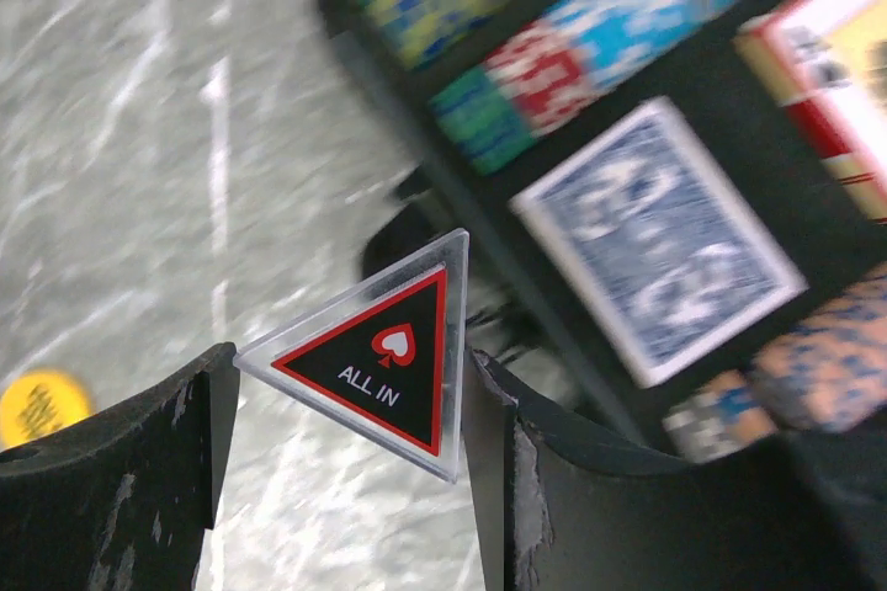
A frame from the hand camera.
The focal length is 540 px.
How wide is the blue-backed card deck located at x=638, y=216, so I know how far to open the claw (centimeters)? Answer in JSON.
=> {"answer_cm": 7.1}
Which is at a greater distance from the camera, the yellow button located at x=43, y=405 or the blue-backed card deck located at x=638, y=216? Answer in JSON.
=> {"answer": "yellow button"}
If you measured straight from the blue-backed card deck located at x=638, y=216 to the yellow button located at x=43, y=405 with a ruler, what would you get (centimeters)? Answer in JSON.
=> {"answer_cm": 29.7}
